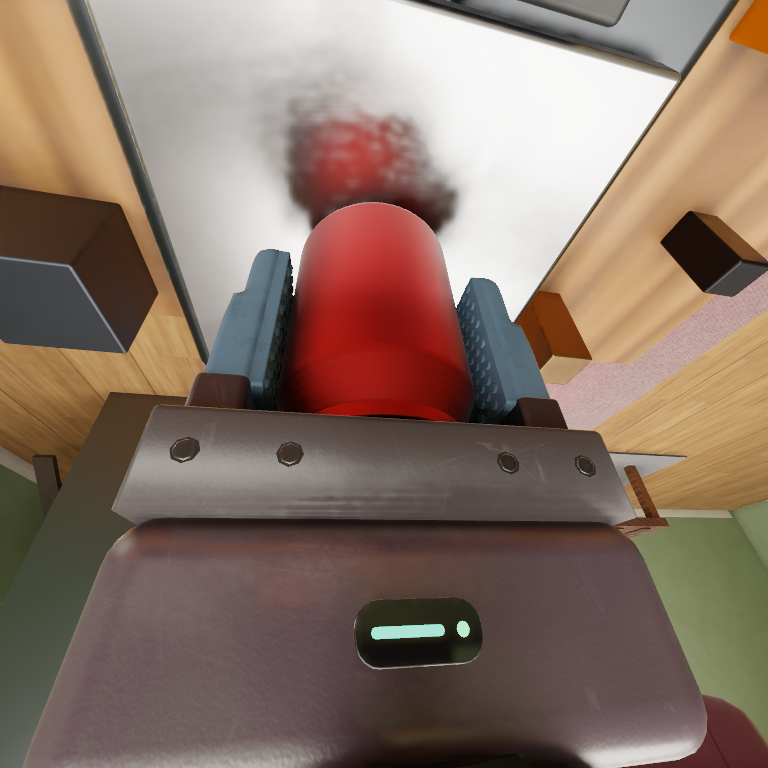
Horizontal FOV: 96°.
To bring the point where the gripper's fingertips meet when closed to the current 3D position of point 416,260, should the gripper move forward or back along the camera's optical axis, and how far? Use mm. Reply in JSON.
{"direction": "back", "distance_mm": 22}

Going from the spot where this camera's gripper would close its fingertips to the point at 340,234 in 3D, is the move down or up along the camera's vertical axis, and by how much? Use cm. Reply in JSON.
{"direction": "up", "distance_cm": 2.0}

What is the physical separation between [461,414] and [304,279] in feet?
0.216

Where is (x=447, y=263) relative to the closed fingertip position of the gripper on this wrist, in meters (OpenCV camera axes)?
(0.032, -0.026, 0.027)

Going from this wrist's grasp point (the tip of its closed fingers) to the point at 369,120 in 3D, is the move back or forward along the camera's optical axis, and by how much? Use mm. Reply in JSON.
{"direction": "back", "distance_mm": 18}

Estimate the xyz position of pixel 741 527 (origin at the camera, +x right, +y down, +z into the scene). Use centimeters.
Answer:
(424.6, 170.4, 405.2)

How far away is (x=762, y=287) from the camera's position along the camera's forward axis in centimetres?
126.8

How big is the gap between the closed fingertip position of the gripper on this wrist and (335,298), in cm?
3.6

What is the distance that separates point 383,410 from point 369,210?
7.7cm

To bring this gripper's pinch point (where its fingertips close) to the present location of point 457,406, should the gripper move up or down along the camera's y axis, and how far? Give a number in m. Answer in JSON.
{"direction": "down", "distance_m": 0.035}

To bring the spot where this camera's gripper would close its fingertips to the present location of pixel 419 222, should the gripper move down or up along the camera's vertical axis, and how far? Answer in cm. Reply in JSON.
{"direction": "up", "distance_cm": 2.9}

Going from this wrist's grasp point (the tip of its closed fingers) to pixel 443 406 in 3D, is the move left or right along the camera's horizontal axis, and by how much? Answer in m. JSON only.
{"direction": "right", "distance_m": 0.018}

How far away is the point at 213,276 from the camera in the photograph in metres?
0.157

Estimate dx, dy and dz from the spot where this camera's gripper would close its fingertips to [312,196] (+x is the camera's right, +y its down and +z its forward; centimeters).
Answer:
(-2.4, -4.2, 0.1)

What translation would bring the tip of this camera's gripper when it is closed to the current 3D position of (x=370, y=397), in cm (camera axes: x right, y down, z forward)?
(0.0, 3.2, -4.9)

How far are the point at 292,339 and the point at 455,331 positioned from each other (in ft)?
0.155

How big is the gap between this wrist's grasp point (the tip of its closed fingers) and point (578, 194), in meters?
0.090

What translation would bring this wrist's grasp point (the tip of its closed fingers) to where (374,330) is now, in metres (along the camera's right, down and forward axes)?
(0.001, 0.016, -0.044)

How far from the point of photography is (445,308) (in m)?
0.101

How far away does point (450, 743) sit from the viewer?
1.72 inches
